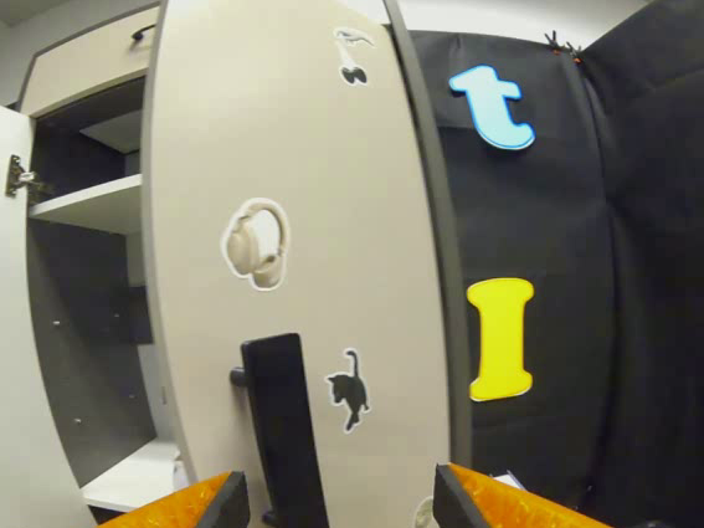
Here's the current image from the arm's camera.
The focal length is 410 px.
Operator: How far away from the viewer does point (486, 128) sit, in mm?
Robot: Approx. 919 mm.
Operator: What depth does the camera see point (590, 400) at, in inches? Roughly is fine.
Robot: Approx. 35 in.
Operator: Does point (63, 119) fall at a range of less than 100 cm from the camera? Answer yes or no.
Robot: Yes.
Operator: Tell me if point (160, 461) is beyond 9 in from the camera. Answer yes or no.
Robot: Yes.
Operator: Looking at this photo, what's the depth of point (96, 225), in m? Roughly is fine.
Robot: Approx. 0.54 m.
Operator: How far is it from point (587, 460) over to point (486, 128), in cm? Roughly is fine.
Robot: Approx. 109 cm.
